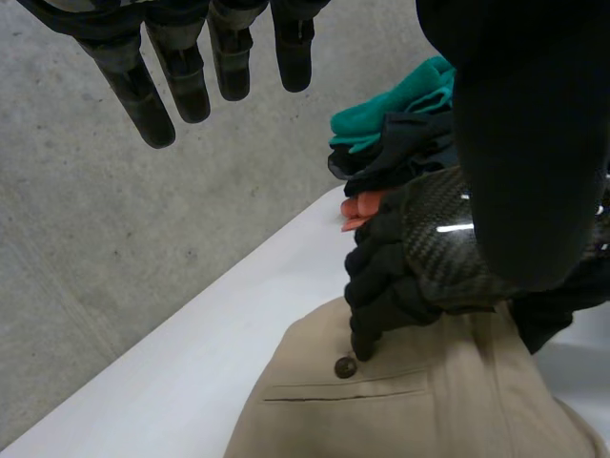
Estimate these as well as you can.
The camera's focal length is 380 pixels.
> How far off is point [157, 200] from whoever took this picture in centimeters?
70.2 cm.
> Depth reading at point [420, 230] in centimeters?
19.4 cm.
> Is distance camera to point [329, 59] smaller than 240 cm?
Yes.
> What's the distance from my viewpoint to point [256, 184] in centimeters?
85.5 cm.
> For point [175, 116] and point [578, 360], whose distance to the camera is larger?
Point [175, 116].
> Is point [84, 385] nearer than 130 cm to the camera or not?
Yes.
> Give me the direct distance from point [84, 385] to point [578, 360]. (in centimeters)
65.9 cm.
